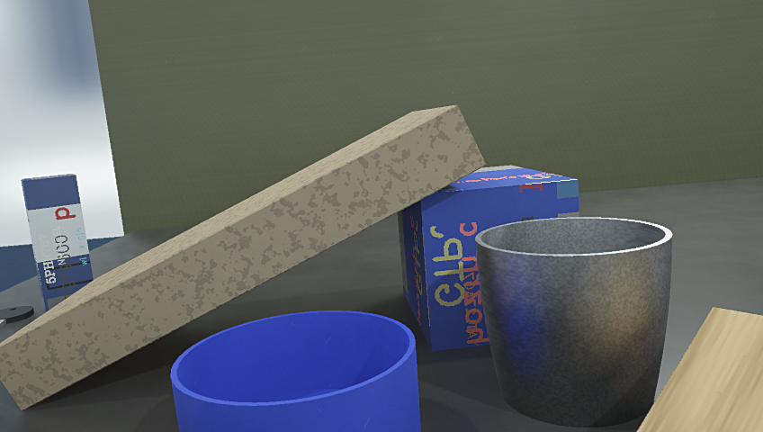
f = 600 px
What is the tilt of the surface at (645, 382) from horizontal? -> 81 degrees
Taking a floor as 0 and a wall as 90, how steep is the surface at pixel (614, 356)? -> 83 degrees
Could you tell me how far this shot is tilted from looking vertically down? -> 81 degrees
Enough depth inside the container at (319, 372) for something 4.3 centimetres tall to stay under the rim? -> no
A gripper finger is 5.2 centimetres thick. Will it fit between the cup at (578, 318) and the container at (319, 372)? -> no
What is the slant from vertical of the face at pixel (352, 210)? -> 0 degrees
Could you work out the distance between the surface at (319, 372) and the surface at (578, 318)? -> 9.7 centimetres
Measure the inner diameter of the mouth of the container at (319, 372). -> 7.1 centimetres
